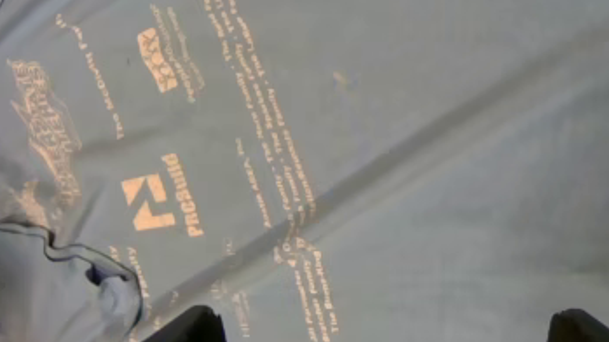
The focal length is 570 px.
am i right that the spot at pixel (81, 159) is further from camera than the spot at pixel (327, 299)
yes
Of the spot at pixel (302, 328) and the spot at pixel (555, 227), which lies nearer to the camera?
The spot at pixel (555, 227).
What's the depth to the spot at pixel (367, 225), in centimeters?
Roughly 30.2 cm.
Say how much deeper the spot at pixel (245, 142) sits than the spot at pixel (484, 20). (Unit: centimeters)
Roughly 10.1 cm.
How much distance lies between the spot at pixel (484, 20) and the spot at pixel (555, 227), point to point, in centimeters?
They're about 9.8 cm apart.
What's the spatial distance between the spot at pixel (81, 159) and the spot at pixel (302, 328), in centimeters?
Approximately 20.8 cm.
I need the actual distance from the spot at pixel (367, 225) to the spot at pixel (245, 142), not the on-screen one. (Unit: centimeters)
~8.9 cm
